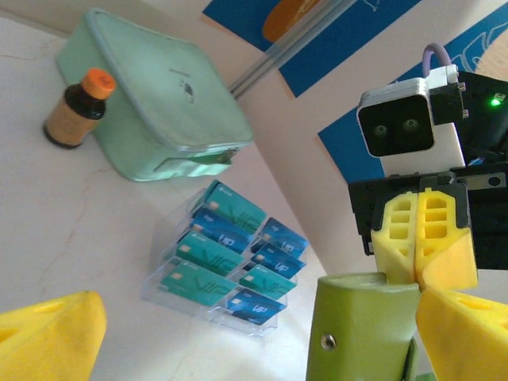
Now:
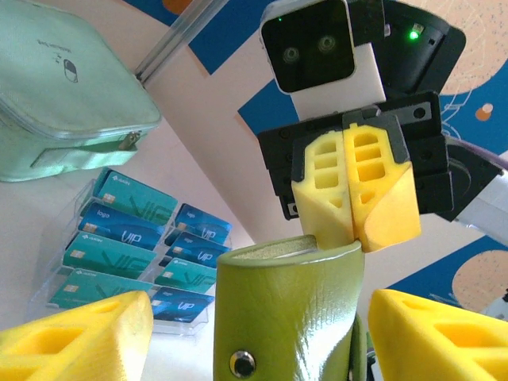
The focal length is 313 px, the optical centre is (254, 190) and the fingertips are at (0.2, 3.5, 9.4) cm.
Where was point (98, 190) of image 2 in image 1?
[207, 197]
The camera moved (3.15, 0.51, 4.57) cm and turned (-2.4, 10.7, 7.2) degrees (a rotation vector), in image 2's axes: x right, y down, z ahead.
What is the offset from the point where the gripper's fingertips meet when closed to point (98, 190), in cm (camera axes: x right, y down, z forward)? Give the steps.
In image 1: (207, 197)
Lens distortion: small
Corrected for the turn = (207, 197) rotated by (2.4, -10.7, -7.2) degrees = (145, 194)
Disparity in x = 145 − 98 = 47 px
Pixels from centre = 145 − 254 = -109 px
Depth = (focal length × move right − pixels from centre × move ahead) / disparity = (313 × 3.15 − (-109) × 4.57) / 47 = (985.95 − (-498.13)) / 47 = 1484.08 / 47 = 31.6 cm
Right of the camera = (x − centre x) × depth / focal length = (98 − 254) × 31.6 / 313 = -15.7 cm
Down from the camera = (y − centre y) × depth / focal length = (190 − 190) × 31.6 / 313 = 0.0 cm
From the fingertips = (right, down, depth) − fingertips = (-15.7, 0.0, 31.6) − (0.2, 3.5, 9.4) = (-15.9, -3.5, 22.2) cm
Between the fingers? no
